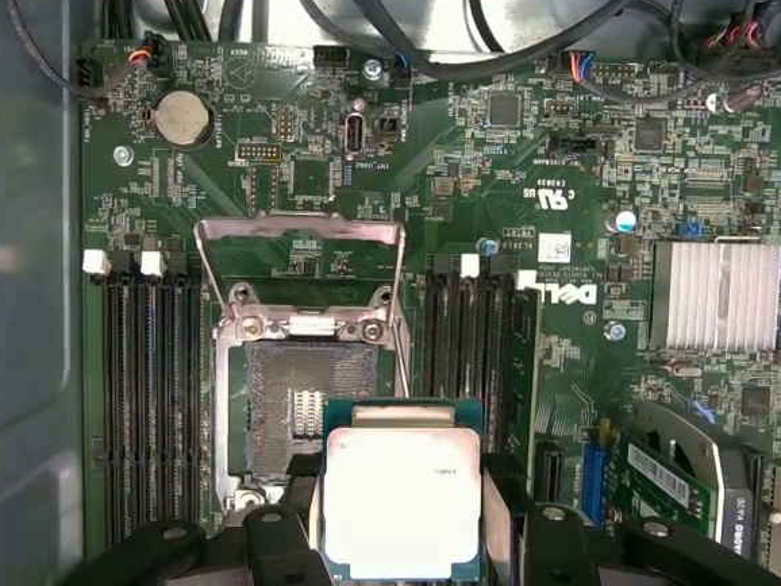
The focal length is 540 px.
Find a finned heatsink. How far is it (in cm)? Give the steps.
Pixel: (716, 289)
Edge pixels: (654, 293), (779, 299)
Apparent size = √((779 - 654)² + (299 - 293)²) = 125 px
Real size ≈ 4.7 cm
Distance from the camera = focal length × real size / apparent size = 540 × 4.7 / 125 = 20.3 cm
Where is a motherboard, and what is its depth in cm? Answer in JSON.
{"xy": [593, 254], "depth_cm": 21.6}
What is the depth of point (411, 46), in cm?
17.8
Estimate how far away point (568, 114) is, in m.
0.21
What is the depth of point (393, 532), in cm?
14.3
